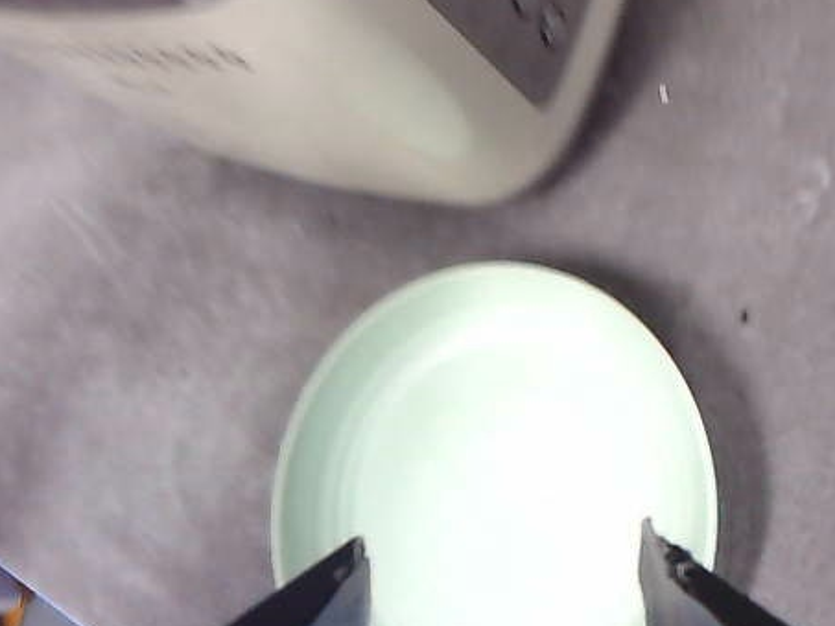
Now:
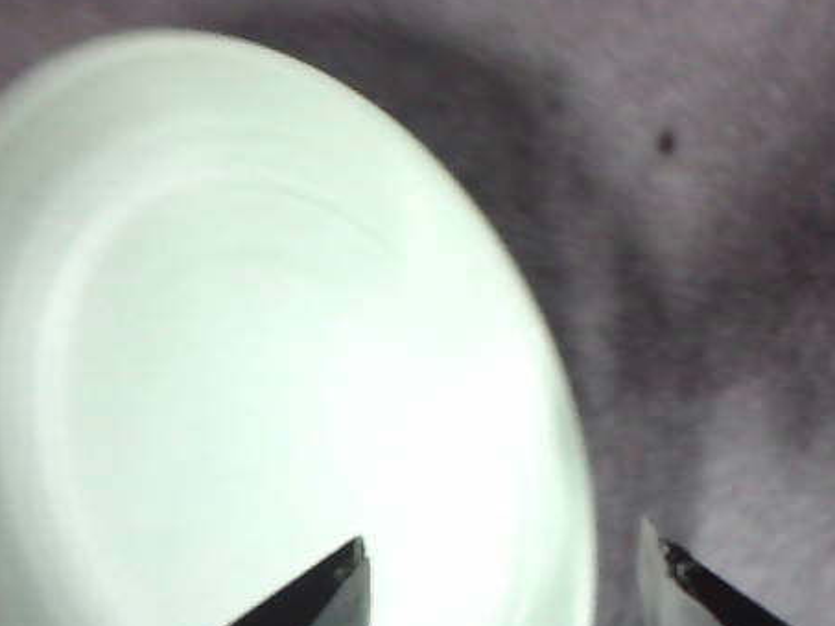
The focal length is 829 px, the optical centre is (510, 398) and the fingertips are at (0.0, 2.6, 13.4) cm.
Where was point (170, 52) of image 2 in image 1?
[463, 277]
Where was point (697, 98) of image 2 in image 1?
[761, 294]
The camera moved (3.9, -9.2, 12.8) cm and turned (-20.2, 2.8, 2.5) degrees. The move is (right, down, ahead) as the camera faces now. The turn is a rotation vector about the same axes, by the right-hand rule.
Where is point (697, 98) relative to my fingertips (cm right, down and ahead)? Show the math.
Same point in image 1: (761, 294)
Lens distortion: small
With the camera's turn undone = (761, 294) rotated by (20.2, -2.8, -2.5) degrees = (732, -39)
Shift in y = -39 - 98 = -137 px
Pixels from centre = -39 - 398 = -437 px
Depth = (focal length * move down - pixels from centre * move ahead) / shift = (829 * (-9.2) - (-437) * 12.8) / (-137) = (-7626.8 - (-5593.6)) / (-137) = -2033.2 / (-137) = 14.8 cm
Right of the camera = (x - centre x) * depth / focal length = (697 - 510) * 14.8 / 829 = 3.3 cm
Down from the camera = (y - centre y) * depth / focal length = (98 - 398) * 14.8 / 829 = -5.4 cm
From the fingertips = (right, down, depth) - fingertips = (3.3, -5.4, 14.8) - (0.0, 2.6, 13.4) = (3.3, -8.0, 1.4) cm
Is that point where the fingertips would close? no
